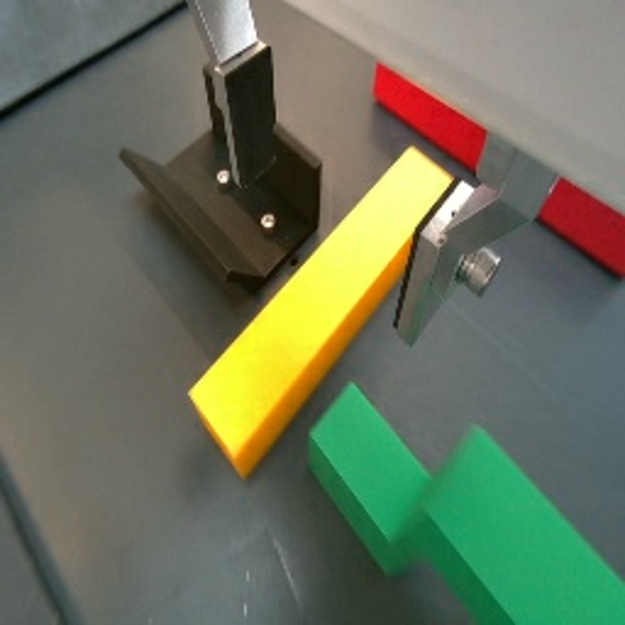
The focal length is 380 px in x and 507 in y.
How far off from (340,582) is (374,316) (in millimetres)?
125

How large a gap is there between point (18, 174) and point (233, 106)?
26.5cm

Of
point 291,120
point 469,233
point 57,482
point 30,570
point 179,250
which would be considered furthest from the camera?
point 291,120

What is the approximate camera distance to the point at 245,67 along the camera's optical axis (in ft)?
0.473

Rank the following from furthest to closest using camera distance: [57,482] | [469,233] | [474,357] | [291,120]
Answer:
[291,120] → [474,357] → [57,482] → [469,233]

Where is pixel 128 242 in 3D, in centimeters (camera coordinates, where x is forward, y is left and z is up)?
(28.4, 13.3, 3.9)

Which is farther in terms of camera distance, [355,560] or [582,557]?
[355,560]

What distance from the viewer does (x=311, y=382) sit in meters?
0.227

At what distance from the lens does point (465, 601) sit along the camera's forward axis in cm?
12.8

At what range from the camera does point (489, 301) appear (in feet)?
0.876

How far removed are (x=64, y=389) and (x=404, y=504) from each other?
20.9 centimetres

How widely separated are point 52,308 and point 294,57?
277 millimetres

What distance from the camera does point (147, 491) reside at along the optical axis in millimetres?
214

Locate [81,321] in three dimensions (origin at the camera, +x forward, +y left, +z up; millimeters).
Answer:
(258, 152, -5)

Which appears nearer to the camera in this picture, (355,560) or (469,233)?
(469,233)

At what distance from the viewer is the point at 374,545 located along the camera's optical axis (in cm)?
18.7

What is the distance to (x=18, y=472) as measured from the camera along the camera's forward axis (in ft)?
0.715

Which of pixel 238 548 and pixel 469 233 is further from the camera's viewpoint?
pixel 238 548

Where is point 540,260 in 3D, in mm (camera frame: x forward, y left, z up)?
(281, -175, 29)

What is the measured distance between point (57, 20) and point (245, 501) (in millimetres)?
375

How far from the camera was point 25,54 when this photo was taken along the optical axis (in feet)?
1.127

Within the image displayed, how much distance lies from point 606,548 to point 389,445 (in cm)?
13.5

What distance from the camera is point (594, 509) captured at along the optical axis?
0.698 ft
